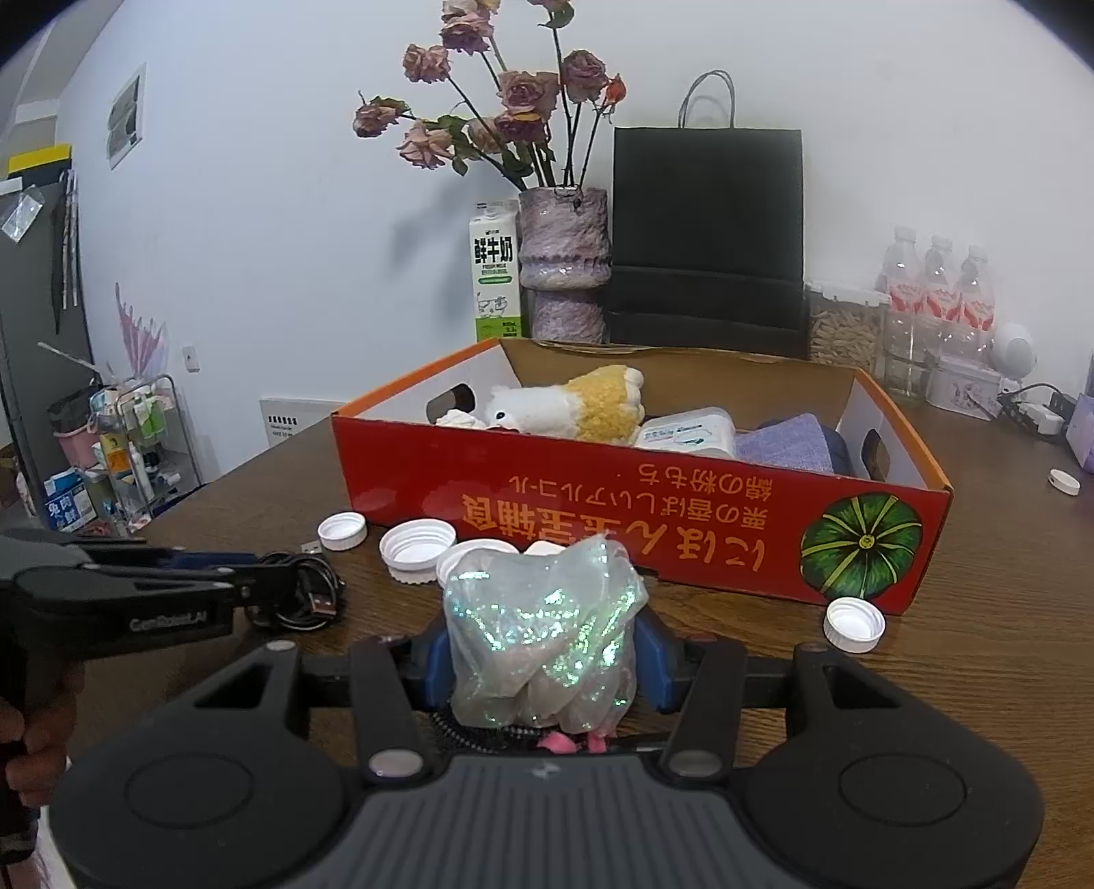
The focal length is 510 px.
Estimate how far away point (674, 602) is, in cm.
23.4
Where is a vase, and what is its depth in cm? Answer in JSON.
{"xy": [565, 260], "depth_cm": 64.0}
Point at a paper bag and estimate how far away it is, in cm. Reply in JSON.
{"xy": [708, 233], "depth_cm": 55.7}
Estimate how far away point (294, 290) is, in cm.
101.1
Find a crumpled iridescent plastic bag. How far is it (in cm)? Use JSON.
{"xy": [541, 630], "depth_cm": 11.8}
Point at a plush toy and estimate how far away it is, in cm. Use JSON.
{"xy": [575, 411], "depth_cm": 35.2}
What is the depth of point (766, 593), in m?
0.228
